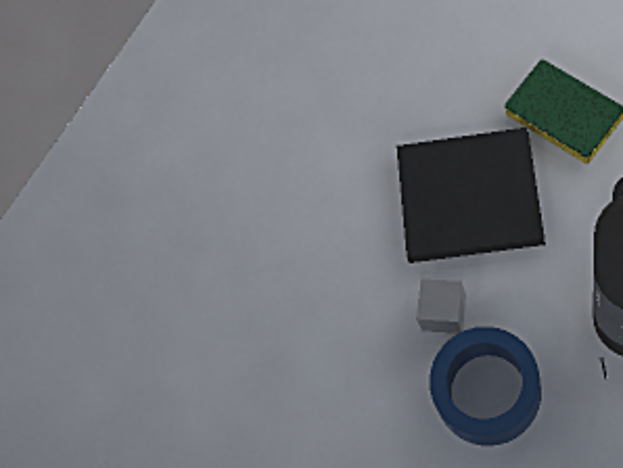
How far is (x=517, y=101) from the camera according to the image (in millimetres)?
1258

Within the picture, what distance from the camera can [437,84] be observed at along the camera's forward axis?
1.316 m

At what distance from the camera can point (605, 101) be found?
123.4cm

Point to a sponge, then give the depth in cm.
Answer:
(565, 111), 124.0 cm

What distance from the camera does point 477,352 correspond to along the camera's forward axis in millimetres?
1171

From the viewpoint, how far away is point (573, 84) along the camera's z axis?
1.250 m

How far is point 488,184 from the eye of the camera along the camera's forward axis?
1.233m

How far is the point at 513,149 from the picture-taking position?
1242 mm

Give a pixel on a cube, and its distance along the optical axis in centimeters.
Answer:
[442, 306], 117.1 centimeters

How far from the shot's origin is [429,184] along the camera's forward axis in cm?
124.9

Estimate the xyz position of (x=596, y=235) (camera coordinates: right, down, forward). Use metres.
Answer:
(0.246, 0.002, 0.960)
